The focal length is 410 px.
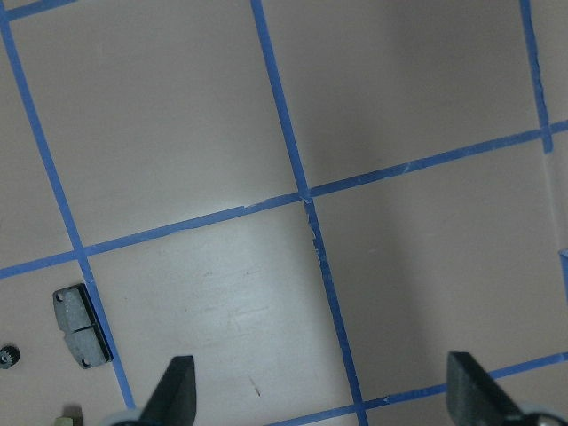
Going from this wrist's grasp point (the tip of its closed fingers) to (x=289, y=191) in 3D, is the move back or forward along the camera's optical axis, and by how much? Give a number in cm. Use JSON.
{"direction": "forward", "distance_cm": 25.5}

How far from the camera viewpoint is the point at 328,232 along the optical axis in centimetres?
42.0

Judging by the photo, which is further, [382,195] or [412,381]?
[412,381]

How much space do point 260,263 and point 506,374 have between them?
289 millimetres

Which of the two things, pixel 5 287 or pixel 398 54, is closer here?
pixel 398 54

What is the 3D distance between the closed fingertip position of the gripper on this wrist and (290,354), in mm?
294

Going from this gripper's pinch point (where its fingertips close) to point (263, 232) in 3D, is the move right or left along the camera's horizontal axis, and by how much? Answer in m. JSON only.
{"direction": "left", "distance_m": 0.036}

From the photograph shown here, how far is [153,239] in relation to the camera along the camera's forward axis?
423 millimetres

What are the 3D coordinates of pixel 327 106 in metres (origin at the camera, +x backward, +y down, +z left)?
(-0.403, -0.106, -0.040)

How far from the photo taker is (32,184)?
41.7cm

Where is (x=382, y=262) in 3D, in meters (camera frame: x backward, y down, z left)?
(-0.424, 0.049, -0.100)

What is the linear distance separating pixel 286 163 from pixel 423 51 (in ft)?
0.557

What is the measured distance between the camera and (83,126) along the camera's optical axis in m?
0.408

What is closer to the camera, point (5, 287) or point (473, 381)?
point (473, 381)

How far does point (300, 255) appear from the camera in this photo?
424 mm

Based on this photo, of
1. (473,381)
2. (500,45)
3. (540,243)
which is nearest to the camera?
(473,381)

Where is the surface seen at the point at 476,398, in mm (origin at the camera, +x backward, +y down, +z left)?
(-122, 55, -56)

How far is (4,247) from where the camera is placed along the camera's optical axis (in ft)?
1.398

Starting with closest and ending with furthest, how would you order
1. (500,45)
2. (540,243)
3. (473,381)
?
(473,381) < (500,45) < (540,243)

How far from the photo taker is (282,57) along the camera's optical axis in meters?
0.397

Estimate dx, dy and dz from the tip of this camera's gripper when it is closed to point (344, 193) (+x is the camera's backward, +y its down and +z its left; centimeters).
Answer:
(-25.5, -7.8, -4.6)

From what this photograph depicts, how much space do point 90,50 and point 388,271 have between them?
1.205 ft

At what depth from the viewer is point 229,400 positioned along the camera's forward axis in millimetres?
448

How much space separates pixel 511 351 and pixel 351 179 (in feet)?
0.826

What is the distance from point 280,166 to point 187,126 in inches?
3.94

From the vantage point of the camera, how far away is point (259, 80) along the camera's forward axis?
1.312ft

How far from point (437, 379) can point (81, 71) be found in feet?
1.586
